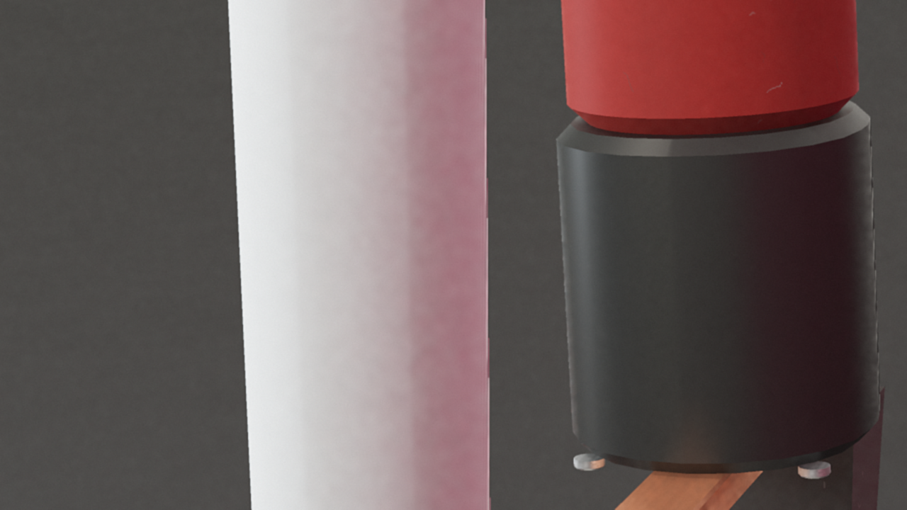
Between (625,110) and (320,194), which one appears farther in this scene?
(320,194)

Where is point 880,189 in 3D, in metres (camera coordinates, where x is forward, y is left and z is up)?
(2.126, -0.314, 0.048)

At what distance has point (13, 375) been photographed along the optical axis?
1764mm

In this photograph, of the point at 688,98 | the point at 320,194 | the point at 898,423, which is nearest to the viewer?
the point at 688,98

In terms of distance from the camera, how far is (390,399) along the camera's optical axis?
0.722m

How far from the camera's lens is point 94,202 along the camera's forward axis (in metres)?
2.243

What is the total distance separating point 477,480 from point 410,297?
0.209 feet

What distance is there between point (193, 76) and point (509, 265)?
2.917ft

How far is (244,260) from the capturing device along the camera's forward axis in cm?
73.2

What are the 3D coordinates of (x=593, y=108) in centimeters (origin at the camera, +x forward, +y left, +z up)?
(44.9, -2.2, 2.3)

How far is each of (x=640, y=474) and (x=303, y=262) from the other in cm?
81.0

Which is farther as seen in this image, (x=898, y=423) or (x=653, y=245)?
(x=898, y=423)

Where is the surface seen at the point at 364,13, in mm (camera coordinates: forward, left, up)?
(681, 21, 57)

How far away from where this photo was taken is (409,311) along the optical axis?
0.713 metres

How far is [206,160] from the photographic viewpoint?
2.381 meters

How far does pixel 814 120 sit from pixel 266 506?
332 mm

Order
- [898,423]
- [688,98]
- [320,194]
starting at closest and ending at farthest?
[688,98]
[320,194]
[898,423]

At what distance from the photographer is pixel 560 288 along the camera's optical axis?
189.3cm

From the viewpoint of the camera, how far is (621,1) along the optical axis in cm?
44.0

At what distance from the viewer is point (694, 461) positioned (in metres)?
0.446

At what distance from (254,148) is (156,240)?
1405 mm

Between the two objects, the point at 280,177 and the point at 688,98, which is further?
the point at 280,177

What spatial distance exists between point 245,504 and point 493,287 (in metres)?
0.451
